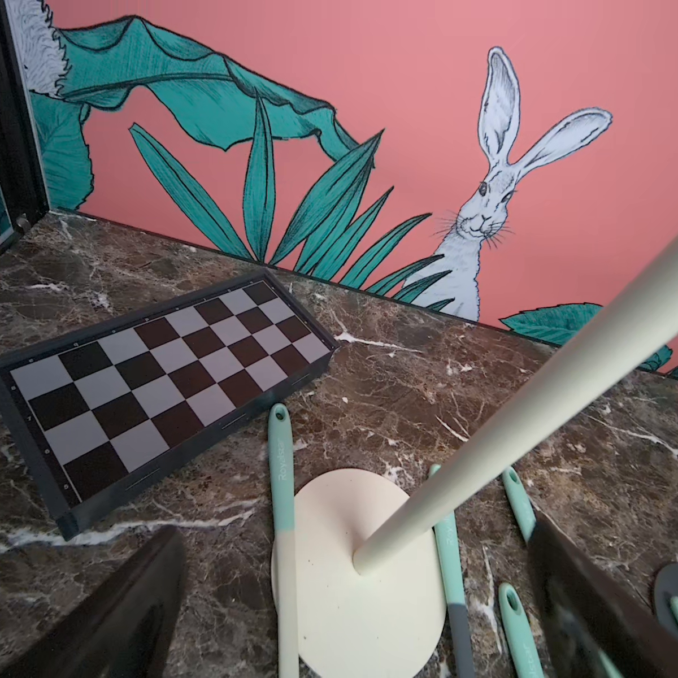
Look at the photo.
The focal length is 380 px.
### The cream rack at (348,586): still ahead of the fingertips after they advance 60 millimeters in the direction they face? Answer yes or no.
Yes

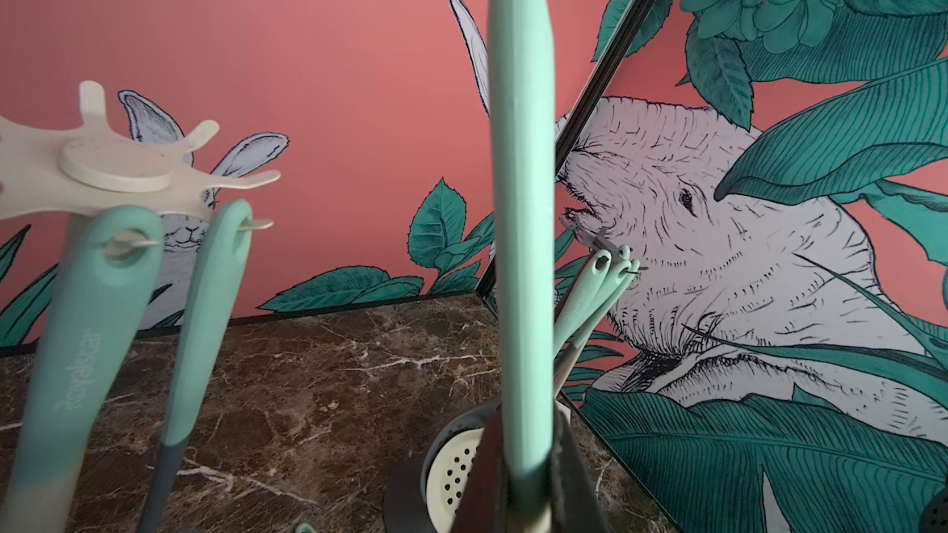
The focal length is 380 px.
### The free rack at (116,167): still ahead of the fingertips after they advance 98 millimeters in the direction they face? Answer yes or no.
No

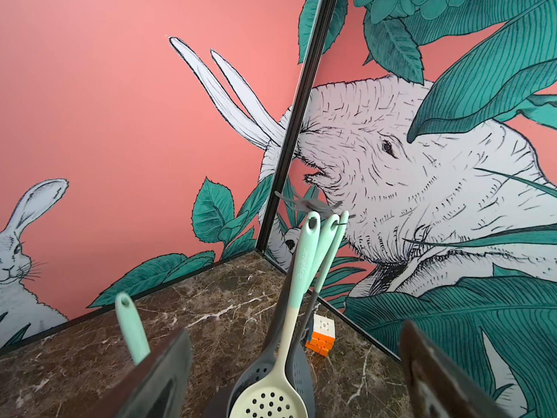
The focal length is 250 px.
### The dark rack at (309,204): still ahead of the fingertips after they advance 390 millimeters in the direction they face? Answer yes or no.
No

